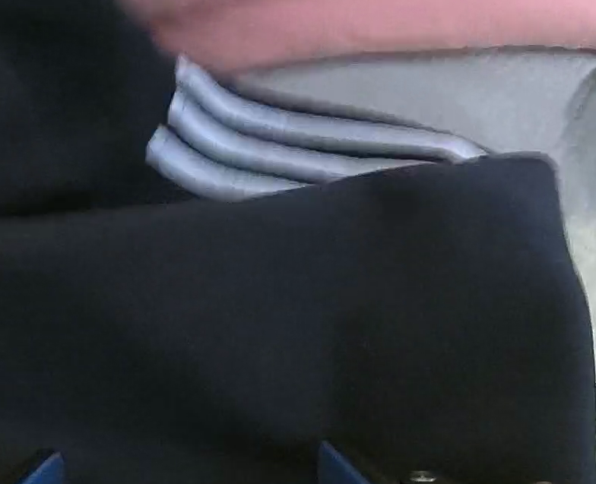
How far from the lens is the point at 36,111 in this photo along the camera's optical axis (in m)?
0.201

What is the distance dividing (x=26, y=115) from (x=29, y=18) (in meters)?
0.044

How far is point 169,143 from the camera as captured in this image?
0.225 metres

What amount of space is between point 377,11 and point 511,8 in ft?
0.237

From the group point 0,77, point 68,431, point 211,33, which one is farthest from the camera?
point 211,33

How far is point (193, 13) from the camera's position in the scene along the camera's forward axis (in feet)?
0.822

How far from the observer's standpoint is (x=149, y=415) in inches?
4.98

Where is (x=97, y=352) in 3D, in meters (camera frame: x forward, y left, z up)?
(0.131, 0.049, -0.027)

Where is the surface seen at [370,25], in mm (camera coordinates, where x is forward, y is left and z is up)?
(269, -39, 109)

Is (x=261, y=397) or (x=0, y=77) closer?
(x=261, y=397)

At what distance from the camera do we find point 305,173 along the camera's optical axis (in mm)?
239

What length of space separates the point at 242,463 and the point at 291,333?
0.111 feet

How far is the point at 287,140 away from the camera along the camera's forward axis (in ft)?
0.813

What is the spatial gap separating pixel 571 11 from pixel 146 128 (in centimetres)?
22.8

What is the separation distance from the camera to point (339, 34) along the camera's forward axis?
271 mm

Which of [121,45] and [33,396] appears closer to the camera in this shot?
[33,396]

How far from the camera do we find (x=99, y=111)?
21.0cm

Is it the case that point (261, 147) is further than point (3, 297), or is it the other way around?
point (261, 147)

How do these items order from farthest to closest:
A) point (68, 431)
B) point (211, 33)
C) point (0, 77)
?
point (211, 33) → point (0, 77) → point (68, 431)

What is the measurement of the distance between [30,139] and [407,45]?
19.1 centimetres

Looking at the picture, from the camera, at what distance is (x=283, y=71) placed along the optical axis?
0.287 metres

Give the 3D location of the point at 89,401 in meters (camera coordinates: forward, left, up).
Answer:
(0.127, 0.051, -0.039)

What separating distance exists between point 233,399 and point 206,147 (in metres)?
0.130
